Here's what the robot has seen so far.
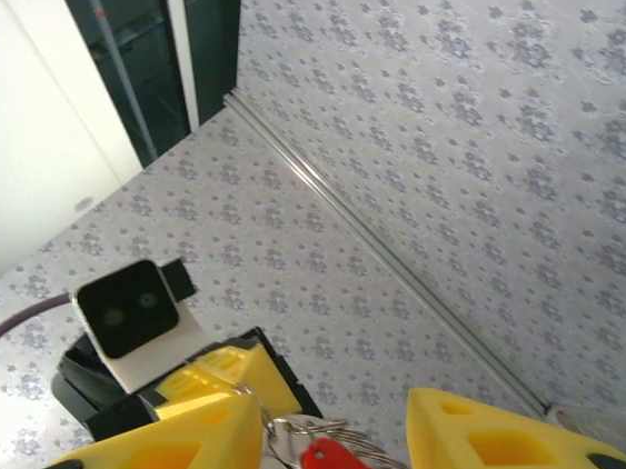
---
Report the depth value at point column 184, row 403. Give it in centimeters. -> 16.5 cm
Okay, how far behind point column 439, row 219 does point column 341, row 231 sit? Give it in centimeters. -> 20.8 cm
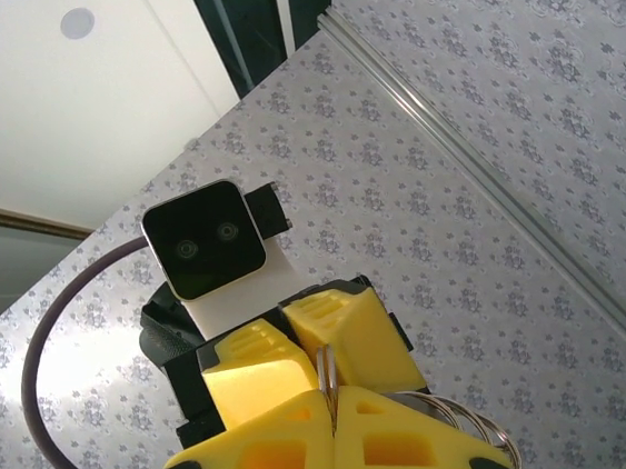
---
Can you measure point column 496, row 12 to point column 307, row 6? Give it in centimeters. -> 284.3 cm
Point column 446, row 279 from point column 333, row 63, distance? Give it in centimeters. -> 46.9 cm
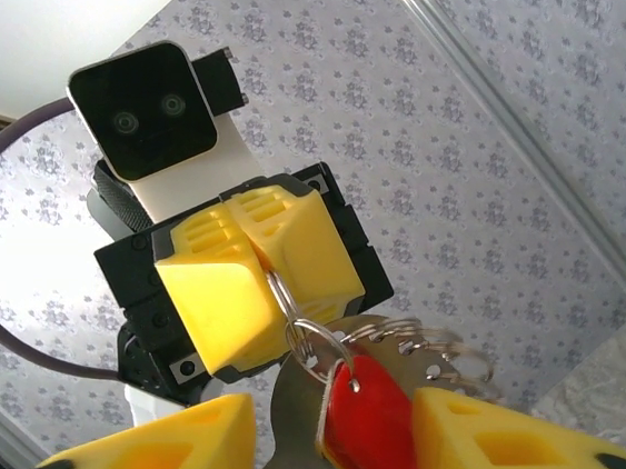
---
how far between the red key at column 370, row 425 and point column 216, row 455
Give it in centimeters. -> 3.9 cm
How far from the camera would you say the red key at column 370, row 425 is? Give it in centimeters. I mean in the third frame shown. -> 9.3 cm
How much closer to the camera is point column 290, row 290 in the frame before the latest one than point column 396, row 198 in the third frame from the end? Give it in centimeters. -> 58.8 cm
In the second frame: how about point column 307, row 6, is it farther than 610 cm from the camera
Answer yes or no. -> no
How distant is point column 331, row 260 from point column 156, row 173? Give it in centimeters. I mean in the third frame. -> 9.1 cm
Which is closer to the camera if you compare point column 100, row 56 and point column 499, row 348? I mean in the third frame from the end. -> point column 499, row 348
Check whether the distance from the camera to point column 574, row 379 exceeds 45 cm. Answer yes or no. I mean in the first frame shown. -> yes
